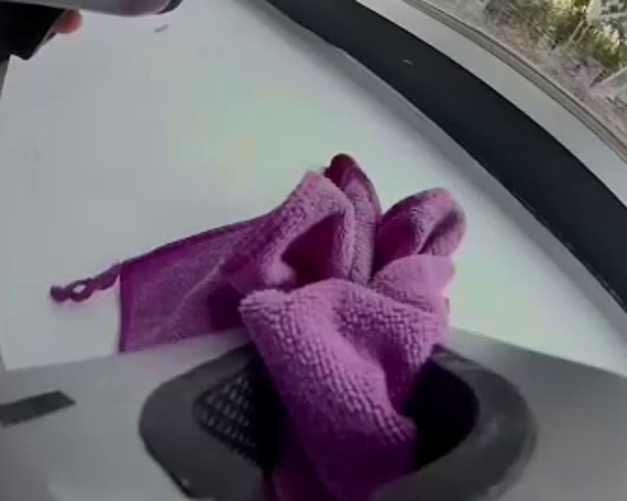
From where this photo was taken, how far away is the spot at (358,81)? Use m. 0.20 m
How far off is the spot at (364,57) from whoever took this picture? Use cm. 20 cm
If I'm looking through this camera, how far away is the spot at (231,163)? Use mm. 166 mm
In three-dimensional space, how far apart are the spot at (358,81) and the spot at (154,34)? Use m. 0.21 m
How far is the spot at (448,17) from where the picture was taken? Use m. 0.18 m
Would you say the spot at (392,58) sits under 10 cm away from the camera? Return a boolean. false
